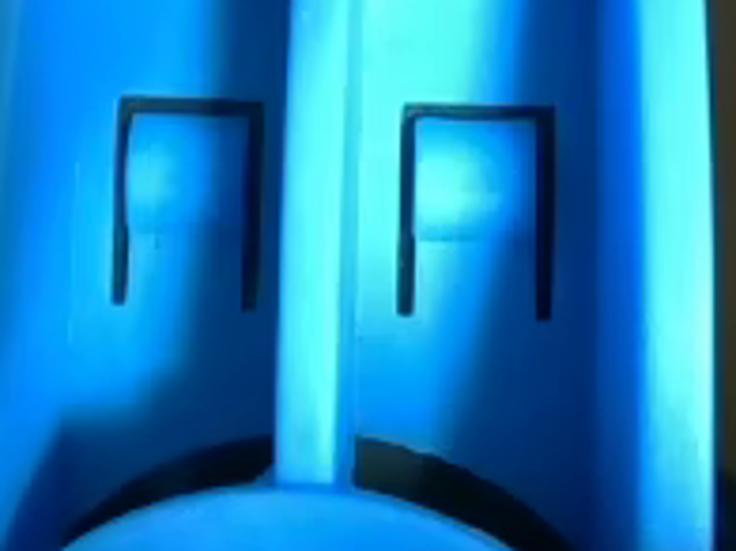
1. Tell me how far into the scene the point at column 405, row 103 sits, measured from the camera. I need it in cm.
8.4
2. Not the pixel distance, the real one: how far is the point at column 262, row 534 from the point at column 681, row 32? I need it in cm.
4.1
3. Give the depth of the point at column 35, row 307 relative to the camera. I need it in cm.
8.2
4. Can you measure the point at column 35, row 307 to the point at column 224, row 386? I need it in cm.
1.4
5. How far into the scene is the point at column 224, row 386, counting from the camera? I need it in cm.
8.5
